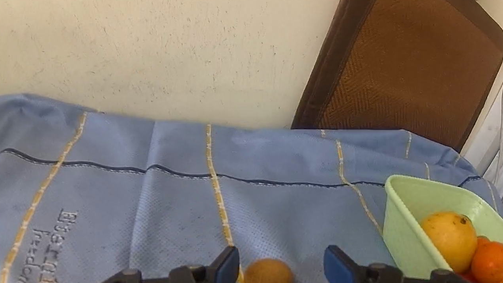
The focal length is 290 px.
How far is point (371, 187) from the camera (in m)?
0.34
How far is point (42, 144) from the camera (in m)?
0.21
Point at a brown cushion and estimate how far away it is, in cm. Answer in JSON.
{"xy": [405, 51], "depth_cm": 34.5}
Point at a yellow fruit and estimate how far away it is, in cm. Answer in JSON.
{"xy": [450, 238], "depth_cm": 21.2}
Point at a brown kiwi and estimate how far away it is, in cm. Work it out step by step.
Pixel: (270, 280)
Edge pixels: (244, 280), (294, 280)
Size in pixels = 294 - 244 = 50 px
Physical size ≈ 3.0 cm
Depth = focal length × physical size / size in pixels = 290 × 3.0 / 50 = 17.4 cm
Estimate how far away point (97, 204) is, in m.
0.19
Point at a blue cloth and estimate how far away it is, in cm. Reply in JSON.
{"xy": [129, 213], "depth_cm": 19.4}
